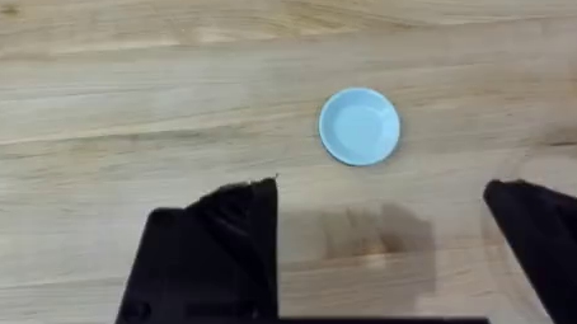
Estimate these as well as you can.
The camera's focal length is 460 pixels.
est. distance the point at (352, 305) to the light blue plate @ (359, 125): 174 millimetres
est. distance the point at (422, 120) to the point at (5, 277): 432 millimetres
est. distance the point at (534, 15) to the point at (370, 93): 204 millimetres
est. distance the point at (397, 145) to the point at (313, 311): 181 millimetres
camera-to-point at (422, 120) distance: 473 millimetres
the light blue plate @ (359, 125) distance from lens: 465 millimetres
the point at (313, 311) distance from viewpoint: 432 millimetres
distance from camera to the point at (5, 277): 431 millimetres
